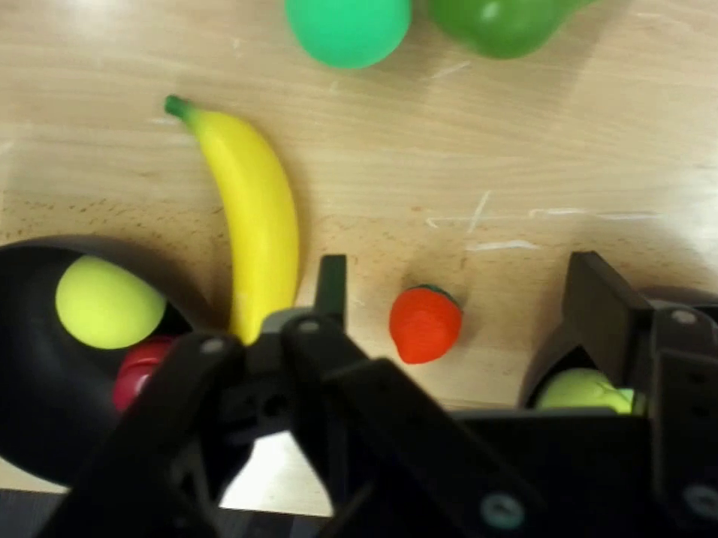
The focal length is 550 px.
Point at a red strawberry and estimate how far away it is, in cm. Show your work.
Pixel: (424, 326)
Endpoints: (411, 287), (440, 357)
Size in pixels = sqrt((440 - 411)^2 + (357 - 287)^2) = 76 px
Physical size ≈ 4.5 cm
Distance = focal length * physical size / size in pixels = 550 * 4.5 / 76 = 32.6 cm
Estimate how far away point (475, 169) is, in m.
0.32
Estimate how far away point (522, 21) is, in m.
0.24
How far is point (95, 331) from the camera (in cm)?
34.4
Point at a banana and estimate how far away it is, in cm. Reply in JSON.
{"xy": [260, 215], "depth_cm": 30.7}
